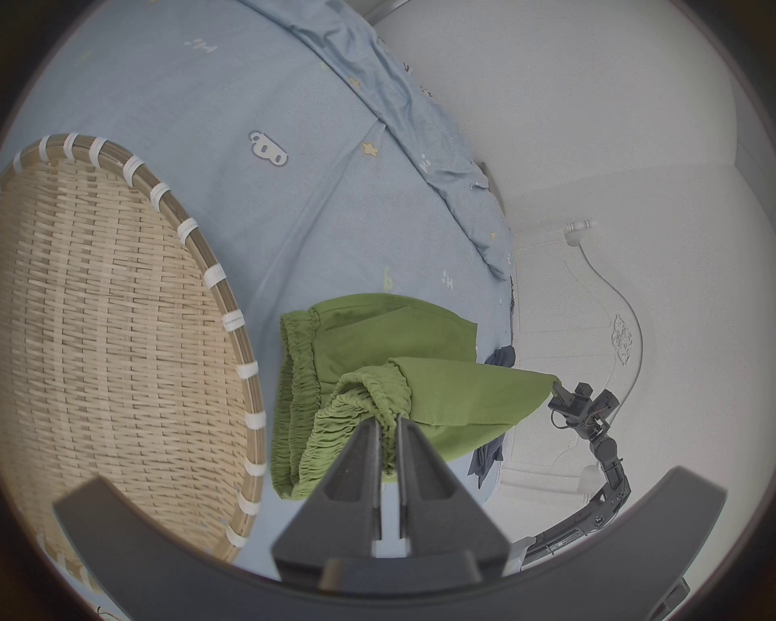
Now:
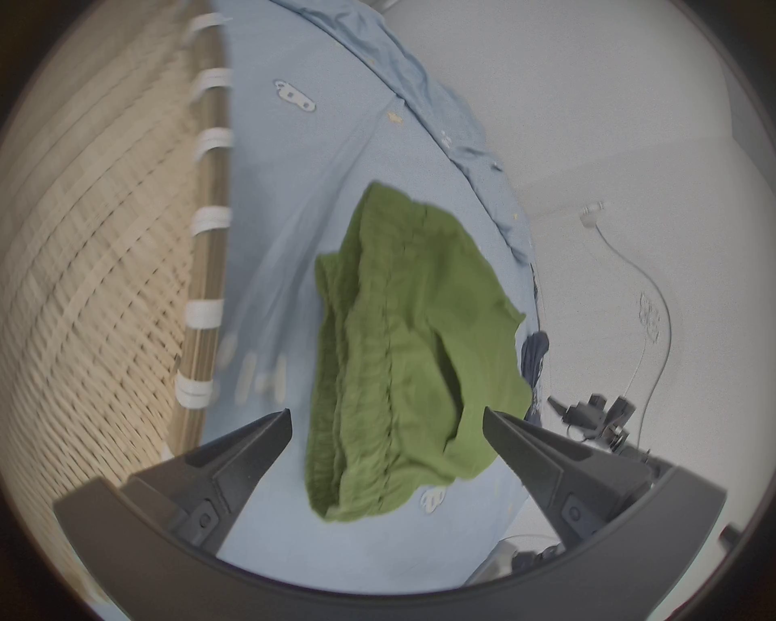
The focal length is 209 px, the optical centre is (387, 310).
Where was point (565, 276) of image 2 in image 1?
[542, 291]
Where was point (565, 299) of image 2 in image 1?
[540, 314]
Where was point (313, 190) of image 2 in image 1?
[278, 254]
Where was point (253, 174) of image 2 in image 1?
[230, 248]
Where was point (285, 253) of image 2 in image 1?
[256, 313]
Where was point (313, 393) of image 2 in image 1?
[276, 409]
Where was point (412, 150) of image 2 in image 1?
[383, 185]
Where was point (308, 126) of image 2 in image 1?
[277, 186]
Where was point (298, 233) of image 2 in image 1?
[266, 295]
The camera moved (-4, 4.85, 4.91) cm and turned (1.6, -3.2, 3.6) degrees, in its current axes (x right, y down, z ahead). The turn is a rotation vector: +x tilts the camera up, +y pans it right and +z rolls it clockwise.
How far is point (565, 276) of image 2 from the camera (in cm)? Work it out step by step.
Same point in image 1: (542, 291)
Lens distortion: too large to triangulate
Estimated depth ≈ 87.9 cm
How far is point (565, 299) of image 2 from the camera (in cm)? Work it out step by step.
Same point in image 1: (540, 314)
Lens distortion: too large to triangulate
Estimated depth ≈ 84.8 cm
